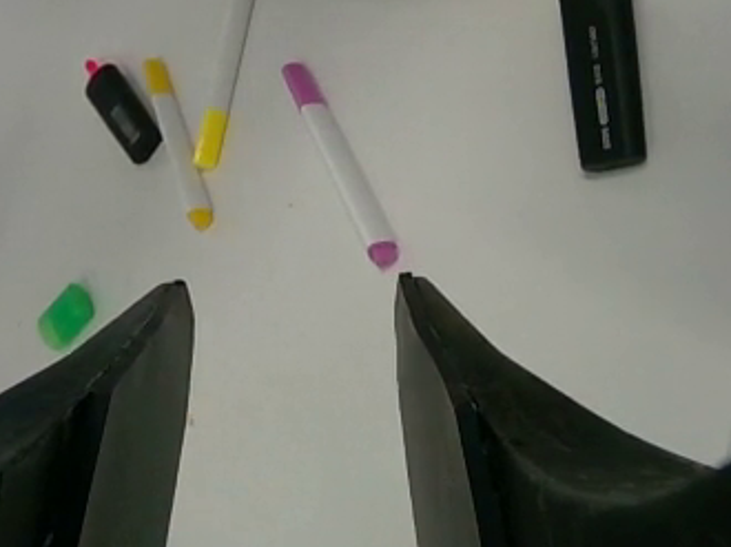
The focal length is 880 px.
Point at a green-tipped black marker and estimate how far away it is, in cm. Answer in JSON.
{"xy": [596, 1], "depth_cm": 32.6}
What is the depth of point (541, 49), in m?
0.354
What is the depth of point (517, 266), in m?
0.334
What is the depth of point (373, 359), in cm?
36.5
